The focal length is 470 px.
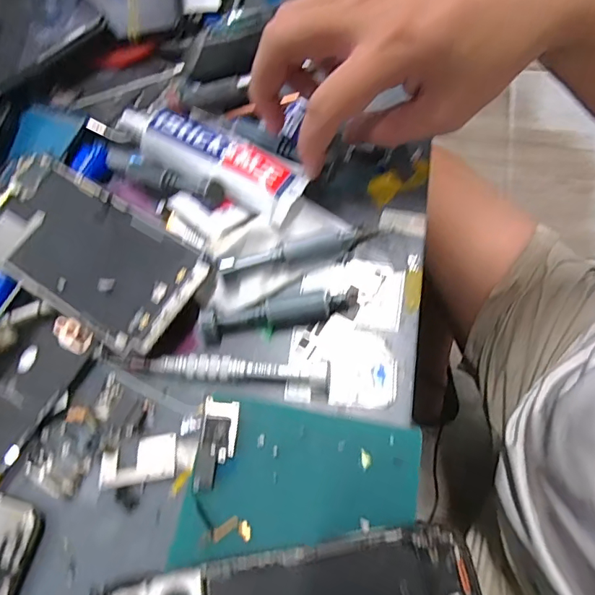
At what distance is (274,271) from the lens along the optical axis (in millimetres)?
280

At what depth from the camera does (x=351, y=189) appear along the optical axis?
0.310 metres

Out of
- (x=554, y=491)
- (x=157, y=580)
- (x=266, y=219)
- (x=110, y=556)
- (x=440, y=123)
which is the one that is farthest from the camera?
(x=554, y=491)

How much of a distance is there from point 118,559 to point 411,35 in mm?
286

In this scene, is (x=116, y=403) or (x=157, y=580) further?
(x=116, y=403)

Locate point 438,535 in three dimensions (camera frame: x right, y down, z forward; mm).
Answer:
(62, 104, 205)

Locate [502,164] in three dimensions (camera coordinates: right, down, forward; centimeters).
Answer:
(51.2, -33.0, 116.3)

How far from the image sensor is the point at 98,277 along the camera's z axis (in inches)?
10.61

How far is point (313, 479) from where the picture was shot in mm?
222

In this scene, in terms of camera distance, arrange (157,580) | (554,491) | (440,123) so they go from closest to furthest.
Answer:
(157,580) → (440,123) → (554,491)

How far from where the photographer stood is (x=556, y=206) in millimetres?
1098

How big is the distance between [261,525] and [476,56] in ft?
0.804

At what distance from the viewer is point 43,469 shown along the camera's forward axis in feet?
0.803

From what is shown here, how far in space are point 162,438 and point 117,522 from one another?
44 millimetres

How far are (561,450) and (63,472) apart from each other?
1.099ft

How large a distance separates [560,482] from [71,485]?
1.058 feet

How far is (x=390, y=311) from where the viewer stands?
26.9cm

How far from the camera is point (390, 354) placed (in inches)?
10.23

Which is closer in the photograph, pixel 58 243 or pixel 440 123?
pixel 440 123

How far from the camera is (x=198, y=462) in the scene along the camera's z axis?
0.736 ft

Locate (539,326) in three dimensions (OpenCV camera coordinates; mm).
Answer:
(256, 31, 494)

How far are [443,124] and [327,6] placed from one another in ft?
0.279

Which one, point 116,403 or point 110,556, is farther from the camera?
point 116,403
